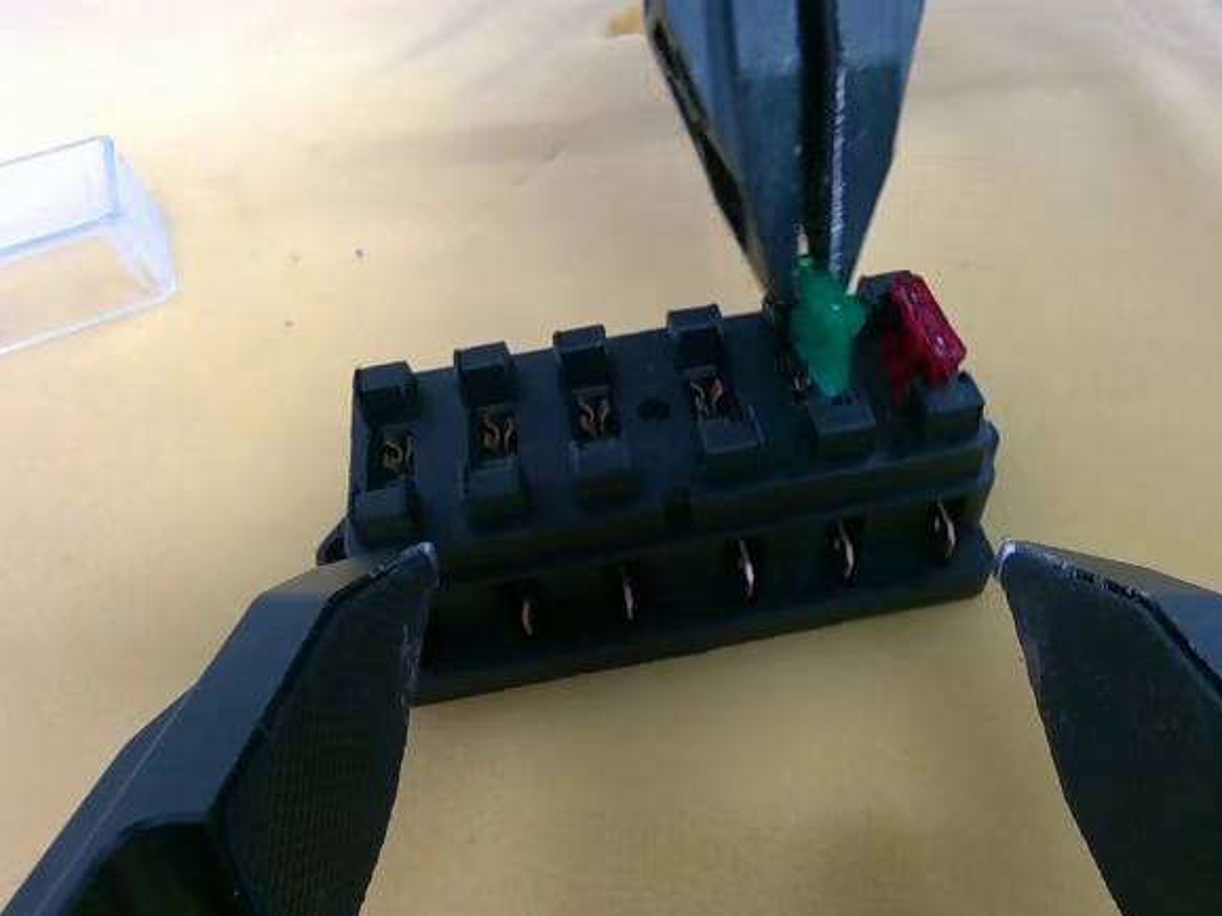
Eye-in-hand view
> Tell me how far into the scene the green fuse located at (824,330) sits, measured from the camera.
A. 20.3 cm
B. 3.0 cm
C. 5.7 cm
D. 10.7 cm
D
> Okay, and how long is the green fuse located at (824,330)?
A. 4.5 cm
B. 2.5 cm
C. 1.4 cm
C
